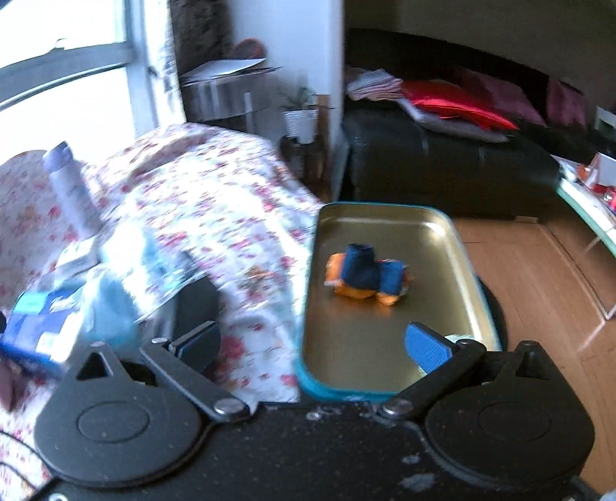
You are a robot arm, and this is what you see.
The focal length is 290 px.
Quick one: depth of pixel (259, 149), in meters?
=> 0.647 m
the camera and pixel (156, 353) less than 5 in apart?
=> yes
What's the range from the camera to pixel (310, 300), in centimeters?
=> 30.8 cm
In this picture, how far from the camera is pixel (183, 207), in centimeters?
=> 44.5 cm
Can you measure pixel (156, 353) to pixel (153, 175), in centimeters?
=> 60.0 cm
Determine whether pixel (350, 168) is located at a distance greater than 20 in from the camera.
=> yes
